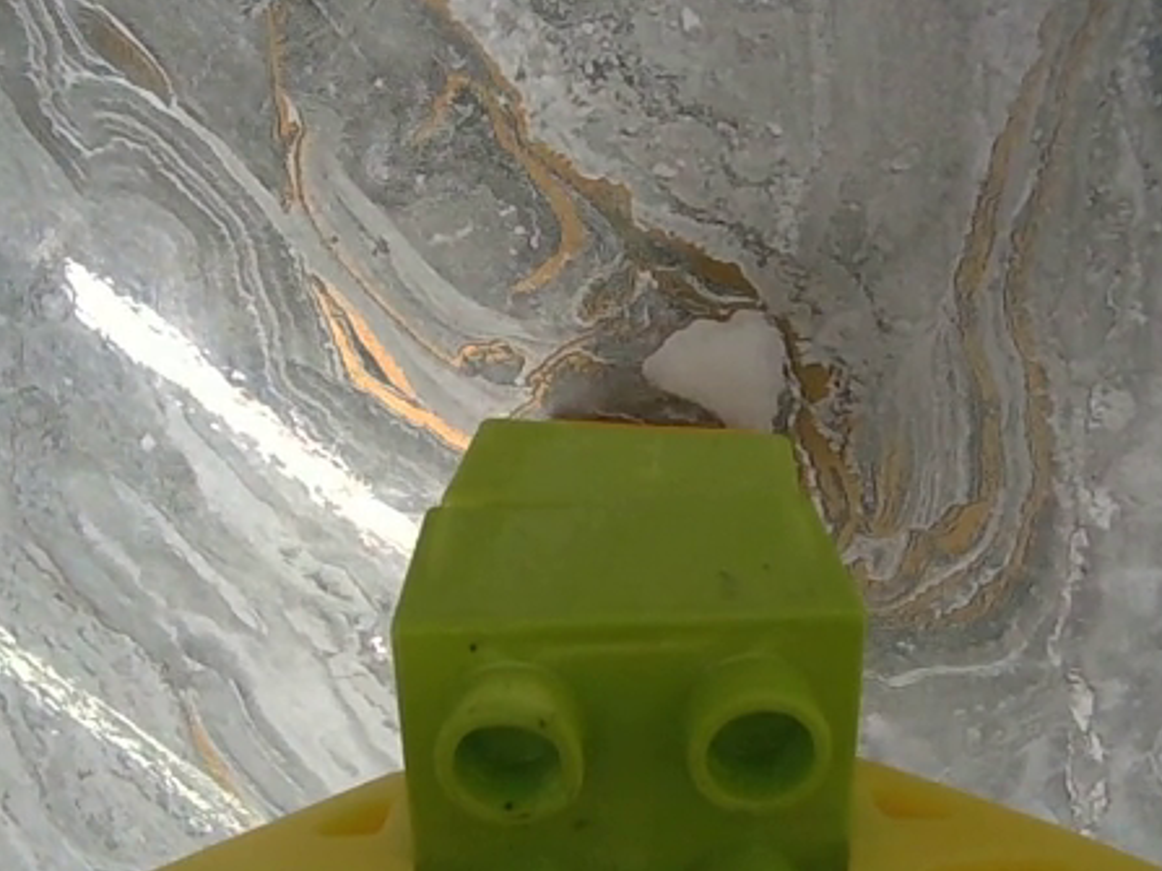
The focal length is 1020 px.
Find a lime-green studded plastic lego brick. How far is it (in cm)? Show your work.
Pixel: (627, 625)
Opposite edges: (404, 737), (853, 737)
Size in the image = 853 - 404 = 449 px
Real size ~ 3.0 cm
Distance from the camera = focal length * real size / size in the image = 1020 * 3.0 / 449 = 6.8 cm
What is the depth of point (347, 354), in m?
0.15
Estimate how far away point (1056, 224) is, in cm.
13.4
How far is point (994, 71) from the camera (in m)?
0.13
